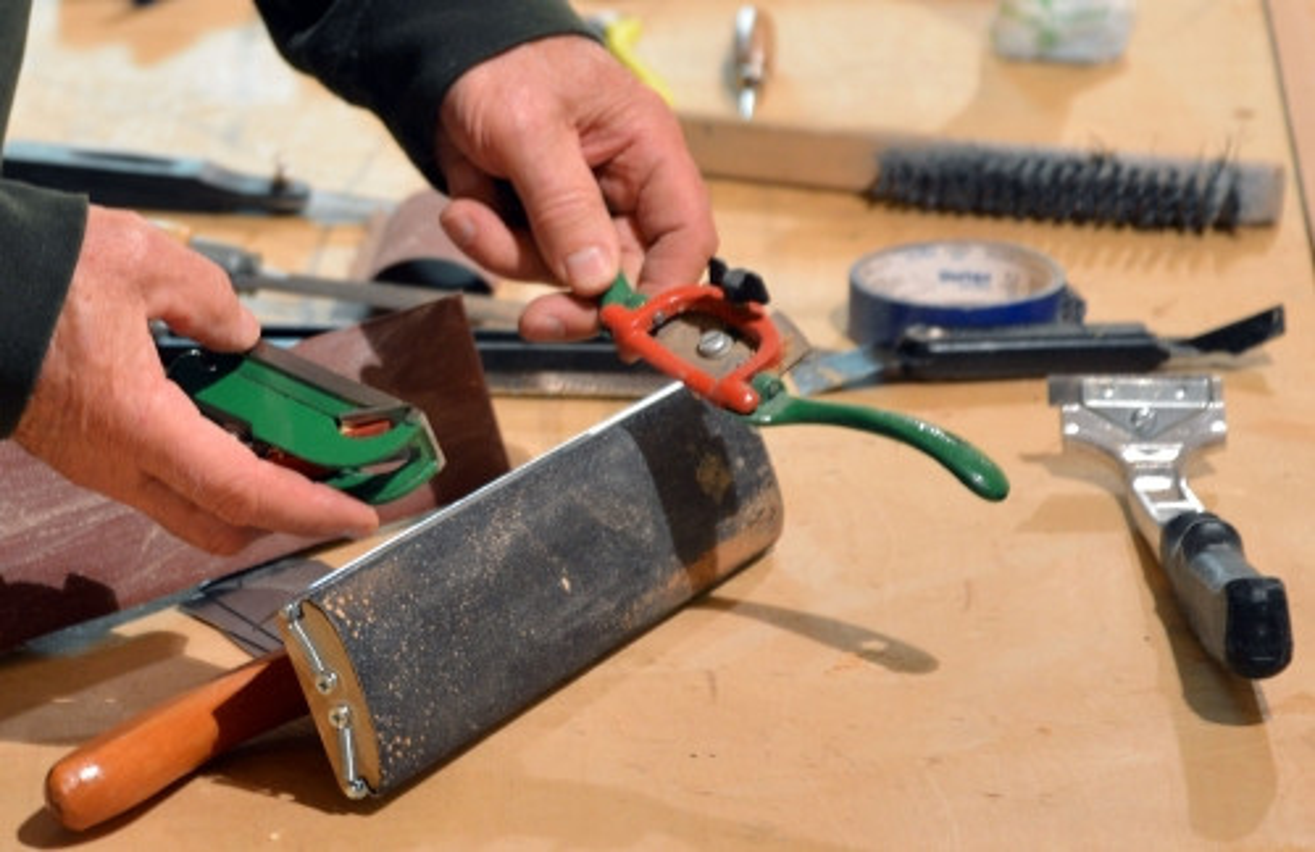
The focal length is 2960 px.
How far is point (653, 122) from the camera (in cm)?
128.4
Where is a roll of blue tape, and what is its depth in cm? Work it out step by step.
Position in the image: (953, 287)
Endpoints: (850, 295), (1063, 280)
Apparent size = √((1063 − 850)² + (295 − 280)²) = 214 px
True size ≈ 10.5 cm
Depth = focal length × true size ÷ apparent size = 2960 × 10.5 ÷ 214 = 145.2 cm
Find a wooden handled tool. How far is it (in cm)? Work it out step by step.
Position in the image: (474, 611)
Endpoints: (64, 821), (764, 458)
Apparent size = √((764 − 64)² + (821 − 458)²) = 789 px
True size ≈ 30.1 cm
Depth = focal length × true size ÷ apparent size = 2960 × 30.1 ÷ 789 = 112.9 cm
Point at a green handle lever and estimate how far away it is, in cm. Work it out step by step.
Position in the image: (884, 427)
Endpoints: (756, 387), (1008, 479)
Apparent size = √((1008 − 756)² + (479 − 387)²) = 268 px
True size ≈ 10.1 cm
Depth = focal length × true size ÷ apparent size = 2960 × 10.1 ÷ 268 = 111.6 cm
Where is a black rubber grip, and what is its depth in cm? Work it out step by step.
Position in the image: (1027, 351)
Endpoints: (895, 353), (1163, 348)
Apparent size = √((1163 − 895)² + (353 − 348)²) = 268 px
True size ≈ 12.4 cm
Depth = focal length × true size ÷ apparent size = 2960 × 12.4 ÷ 268 = 137.0 cm
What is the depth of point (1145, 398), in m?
1.273
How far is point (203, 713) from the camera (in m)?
1.113
